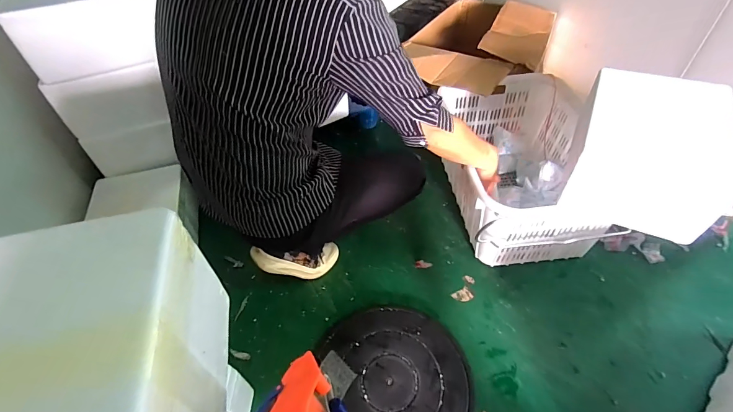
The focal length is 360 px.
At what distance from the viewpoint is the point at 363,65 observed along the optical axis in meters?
0.618

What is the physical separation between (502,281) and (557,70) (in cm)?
113.9

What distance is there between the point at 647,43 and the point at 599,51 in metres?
0.181

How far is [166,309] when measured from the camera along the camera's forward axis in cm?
27.8

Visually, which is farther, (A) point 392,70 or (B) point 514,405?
(B) point 514,405

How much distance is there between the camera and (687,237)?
0.714 metres

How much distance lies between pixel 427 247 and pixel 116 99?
1037 millimetres

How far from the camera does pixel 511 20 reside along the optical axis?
139.1cm

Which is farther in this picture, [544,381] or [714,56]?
[714,56]

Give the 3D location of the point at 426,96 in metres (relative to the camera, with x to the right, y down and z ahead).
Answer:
(0.121, -0.221, 0.723)

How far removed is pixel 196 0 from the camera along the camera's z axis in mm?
578

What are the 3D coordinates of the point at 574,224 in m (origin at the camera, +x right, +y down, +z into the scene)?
(0.529, 0.048, 0.909)

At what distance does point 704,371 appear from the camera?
2.754 ft

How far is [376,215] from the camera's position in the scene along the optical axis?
0.965 metres

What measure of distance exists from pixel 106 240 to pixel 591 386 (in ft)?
3.292

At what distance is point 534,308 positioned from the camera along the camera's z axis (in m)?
0.979

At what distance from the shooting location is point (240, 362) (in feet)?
2.981

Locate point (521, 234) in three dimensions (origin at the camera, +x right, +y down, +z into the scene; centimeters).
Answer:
(39.6, 7.2, 91.5)

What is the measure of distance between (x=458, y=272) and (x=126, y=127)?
111.6 cm

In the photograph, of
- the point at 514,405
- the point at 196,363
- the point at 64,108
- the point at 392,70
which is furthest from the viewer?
the point at 64,108

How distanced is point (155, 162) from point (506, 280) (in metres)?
1.184

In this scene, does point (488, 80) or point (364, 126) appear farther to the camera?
point (364, 126)

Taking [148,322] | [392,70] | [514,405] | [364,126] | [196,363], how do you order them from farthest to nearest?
[364,126] > [514,405] > [392,70] > [196,363] > [148,322]
